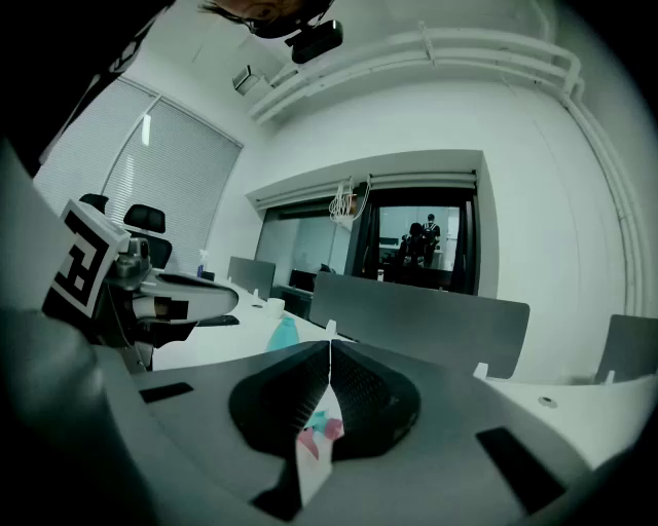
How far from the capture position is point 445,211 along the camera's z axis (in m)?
1.015

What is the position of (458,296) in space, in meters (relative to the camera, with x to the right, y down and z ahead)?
(0.389, 0.100, 0.390)

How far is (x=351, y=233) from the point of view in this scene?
108.8cm

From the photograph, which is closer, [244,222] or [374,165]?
[374,165]

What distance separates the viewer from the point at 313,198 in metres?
1.415

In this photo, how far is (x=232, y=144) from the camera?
1.389 m

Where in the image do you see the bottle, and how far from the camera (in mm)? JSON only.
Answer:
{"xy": [284, 332], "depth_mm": 274}

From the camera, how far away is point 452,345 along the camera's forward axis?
14.53 inches

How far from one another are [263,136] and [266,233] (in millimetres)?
1370

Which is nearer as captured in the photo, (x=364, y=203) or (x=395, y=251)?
(x=364, y=203)

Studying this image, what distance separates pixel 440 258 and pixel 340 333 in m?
0.947

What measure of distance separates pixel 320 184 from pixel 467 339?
1.368m

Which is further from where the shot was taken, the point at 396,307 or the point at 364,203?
the point at 364,203

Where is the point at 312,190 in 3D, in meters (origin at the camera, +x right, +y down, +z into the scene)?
(-0.159, -0.647, 1.296)

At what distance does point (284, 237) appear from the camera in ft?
6.556

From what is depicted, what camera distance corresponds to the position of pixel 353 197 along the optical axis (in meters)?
1.149

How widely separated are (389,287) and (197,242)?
68.92 inches

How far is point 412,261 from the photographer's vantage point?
44.19 inches
